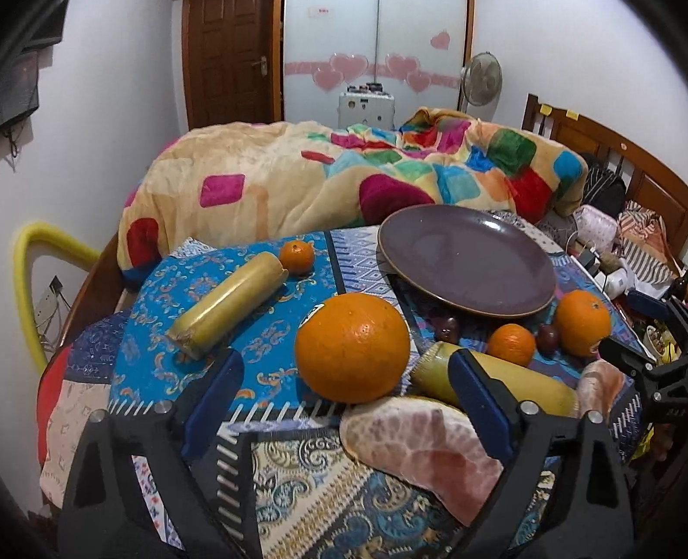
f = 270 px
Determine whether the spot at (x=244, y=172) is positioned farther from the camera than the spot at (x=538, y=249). yep
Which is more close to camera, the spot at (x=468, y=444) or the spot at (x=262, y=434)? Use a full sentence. Of the two, the spot at (x=468, y=444) and the spot at (x=262, y=434), the one nearest the camera is the spot at (x=468, y=444).
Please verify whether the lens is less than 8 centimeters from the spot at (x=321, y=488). nope
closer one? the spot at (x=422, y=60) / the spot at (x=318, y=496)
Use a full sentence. Between the spot at (x=422, y=60) and the spot at (x=318, y=496), the lens is nearest to the spot at (x=318, y=496).
